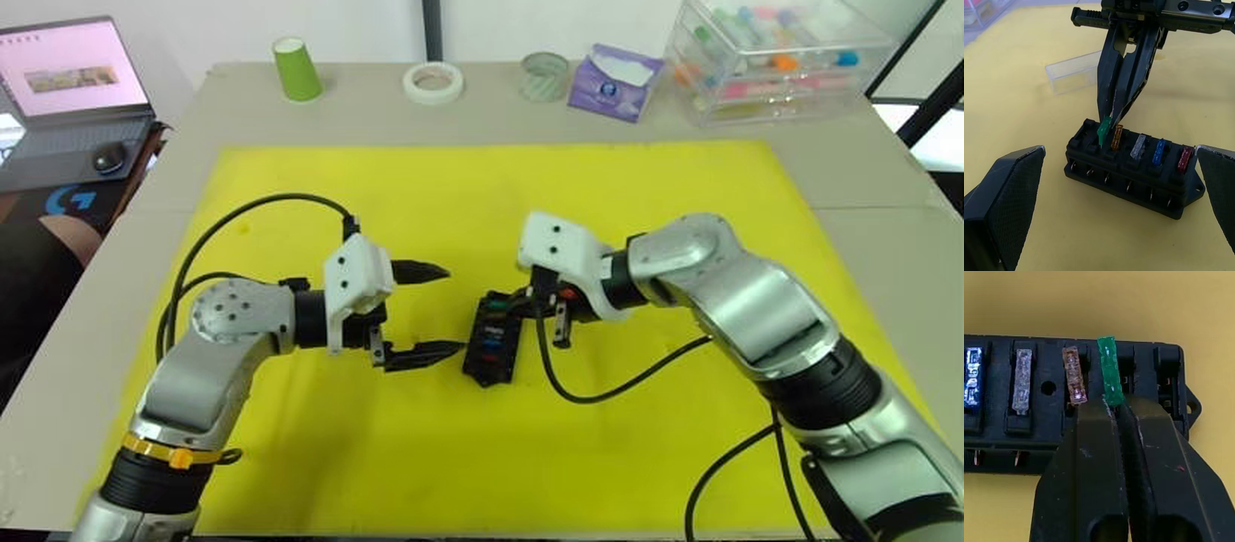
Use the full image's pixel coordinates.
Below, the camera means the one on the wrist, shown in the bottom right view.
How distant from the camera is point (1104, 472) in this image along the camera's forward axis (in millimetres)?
65

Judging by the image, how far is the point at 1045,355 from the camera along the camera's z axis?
118 millimetres

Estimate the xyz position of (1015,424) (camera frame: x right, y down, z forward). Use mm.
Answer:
(-25, 6, 109)

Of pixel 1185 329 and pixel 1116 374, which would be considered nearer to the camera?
pixel 1116 374

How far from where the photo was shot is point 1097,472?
0.065 meters

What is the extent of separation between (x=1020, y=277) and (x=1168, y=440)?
4.21 inches

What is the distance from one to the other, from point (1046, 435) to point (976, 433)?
2.1 cm

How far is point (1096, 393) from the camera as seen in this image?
0.115 m

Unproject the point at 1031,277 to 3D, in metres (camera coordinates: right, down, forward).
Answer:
(-0.029, -0.054, 0.148)

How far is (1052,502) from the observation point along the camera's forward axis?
0.205ft

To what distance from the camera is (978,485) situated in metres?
0.129

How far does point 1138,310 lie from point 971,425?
8.2cm

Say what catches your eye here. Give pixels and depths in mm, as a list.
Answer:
- grey fuse (1021, 379): 113 mm
- brown fuse (1073, 375): 111 mm
- fuse box (1046, 398): 115 mm
- green fuse (1107, 369): 104 mm

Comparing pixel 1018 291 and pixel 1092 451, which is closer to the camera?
pixel 1092 451

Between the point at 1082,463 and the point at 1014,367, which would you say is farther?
the point at 1014,367

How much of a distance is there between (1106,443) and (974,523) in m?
0.078

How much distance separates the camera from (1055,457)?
0.229ft

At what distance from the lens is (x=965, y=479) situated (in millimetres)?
129
